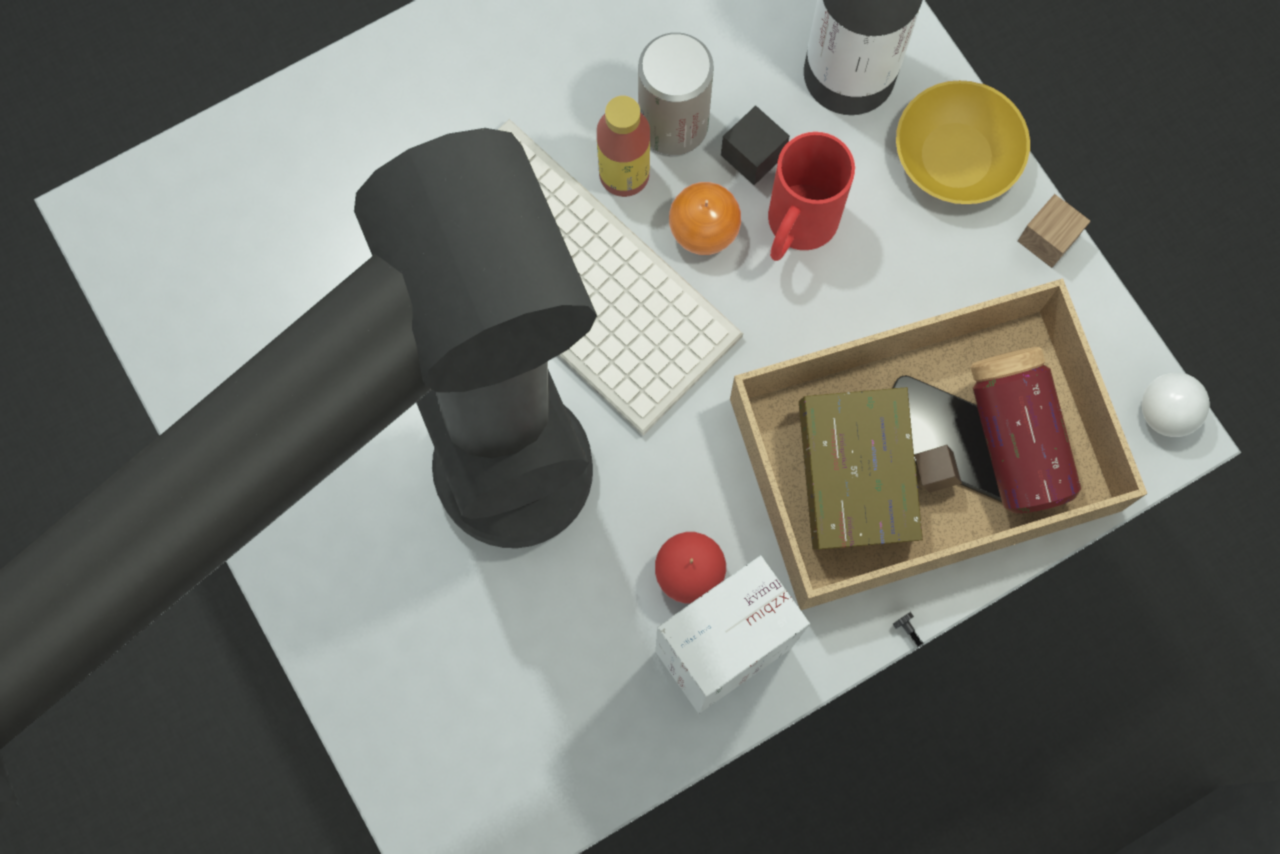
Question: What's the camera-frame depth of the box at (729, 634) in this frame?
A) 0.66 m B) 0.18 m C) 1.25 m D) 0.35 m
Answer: C

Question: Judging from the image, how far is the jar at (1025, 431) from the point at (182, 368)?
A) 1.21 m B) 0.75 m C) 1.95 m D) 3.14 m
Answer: B

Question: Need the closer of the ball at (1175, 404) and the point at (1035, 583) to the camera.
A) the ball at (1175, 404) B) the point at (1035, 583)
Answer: A

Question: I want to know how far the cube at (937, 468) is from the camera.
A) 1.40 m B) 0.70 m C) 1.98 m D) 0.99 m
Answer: A

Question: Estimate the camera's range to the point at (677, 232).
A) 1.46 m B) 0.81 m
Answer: A

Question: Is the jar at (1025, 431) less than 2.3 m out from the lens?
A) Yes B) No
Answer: A

